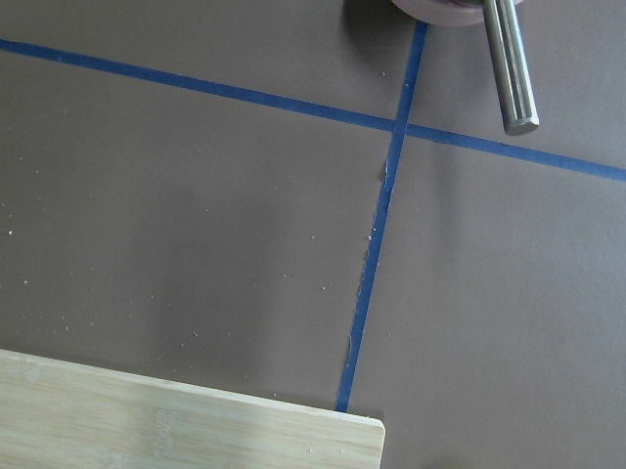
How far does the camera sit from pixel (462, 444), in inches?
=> 14.7 in
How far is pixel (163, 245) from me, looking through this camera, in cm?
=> 37.5 cm
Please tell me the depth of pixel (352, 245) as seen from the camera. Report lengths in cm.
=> 37.6 cm
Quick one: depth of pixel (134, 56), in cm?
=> 37.9 cm
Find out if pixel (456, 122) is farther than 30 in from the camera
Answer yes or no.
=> no
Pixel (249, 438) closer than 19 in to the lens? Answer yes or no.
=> yes
